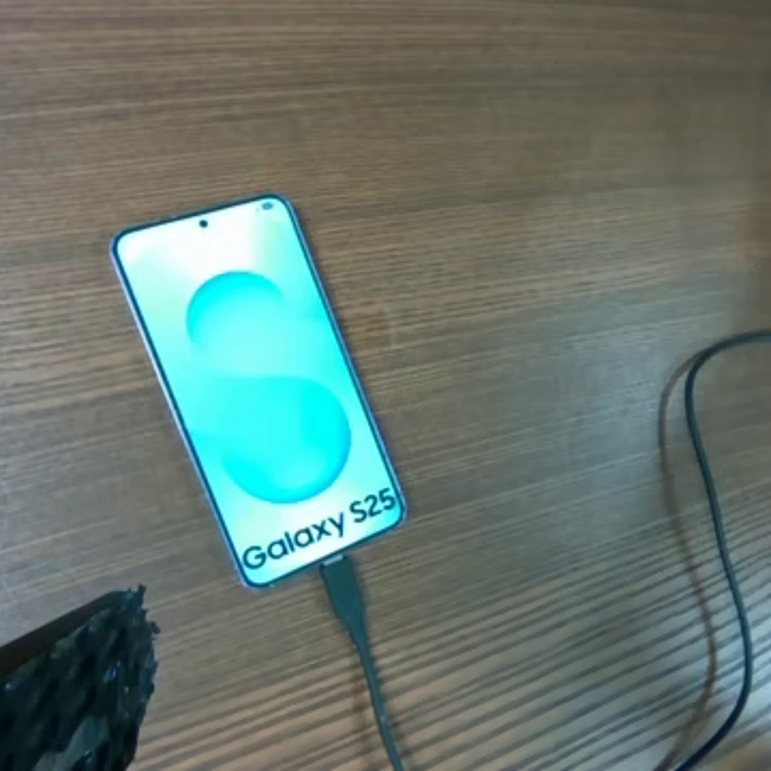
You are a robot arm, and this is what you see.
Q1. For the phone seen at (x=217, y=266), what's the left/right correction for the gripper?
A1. Roughly 105 mm left for the phone seen at (x=217, y=266).

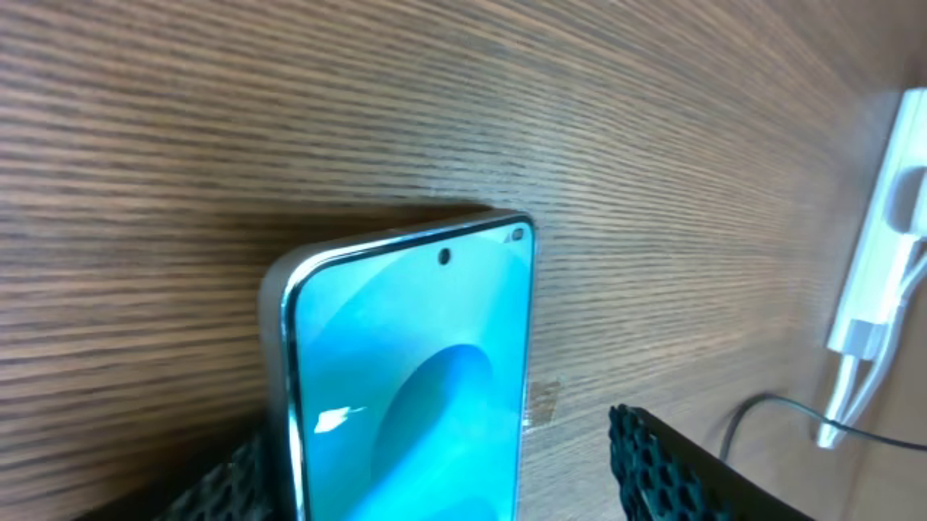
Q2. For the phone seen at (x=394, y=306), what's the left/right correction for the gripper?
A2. Roughly 12 mm left for the phone seen at (x=394, y=306).

